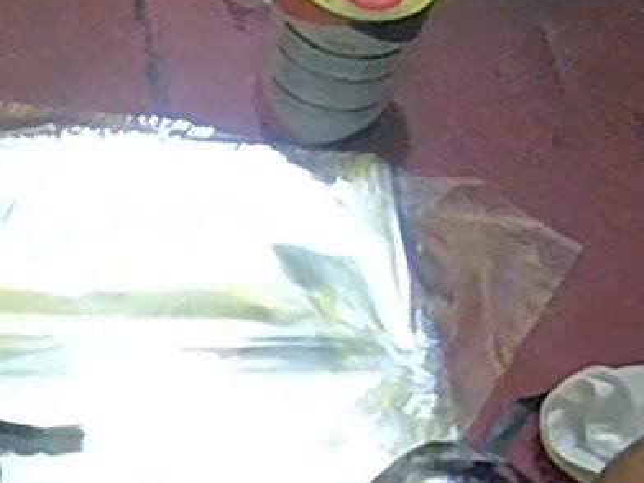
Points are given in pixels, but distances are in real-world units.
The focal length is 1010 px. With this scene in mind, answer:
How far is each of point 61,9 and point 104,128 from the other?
131 millimetres

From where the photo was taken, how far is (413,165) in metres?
0.745

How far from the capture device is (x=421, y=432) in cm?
62.5

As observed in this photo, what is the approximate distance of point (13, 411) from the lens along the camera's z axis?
1.969 ft

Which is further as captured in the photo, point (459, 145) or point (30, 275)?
point (459, 145)

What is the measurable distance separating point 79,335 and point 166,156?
14.1cm

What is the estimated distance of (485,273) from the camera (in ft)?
2.275

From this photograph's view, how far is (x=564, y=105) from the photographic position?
31.49 inches

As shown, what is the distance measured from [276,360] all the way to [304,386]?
2.3 centimetres

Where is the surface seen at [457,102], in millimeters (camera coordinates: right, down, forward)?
(100, -104, 766)

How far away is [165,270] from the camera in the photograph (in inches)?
26.66

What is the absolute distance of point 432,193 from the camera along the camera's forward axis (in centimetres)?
70.5

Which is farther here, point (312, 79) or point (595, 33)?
point (595, 33)

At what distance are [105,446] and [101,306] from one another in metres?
0.084

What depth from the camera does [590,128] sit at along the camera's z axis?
0.807 metres

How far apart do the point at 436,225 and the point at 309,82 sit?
13.1cm

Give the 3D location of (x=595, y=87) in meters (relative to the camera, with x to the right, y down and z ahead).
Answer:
(0.209, -0.120, 0.809)

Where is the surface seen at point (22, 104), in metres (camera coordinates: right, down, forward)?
(-0.212, -0.096, 0.689)

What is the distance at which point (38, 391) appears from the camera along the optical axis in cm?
60.4

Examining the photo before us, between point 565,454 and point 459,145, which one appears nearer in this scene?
point 565,454

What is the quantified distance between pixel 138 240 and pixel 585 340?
29.8 cm
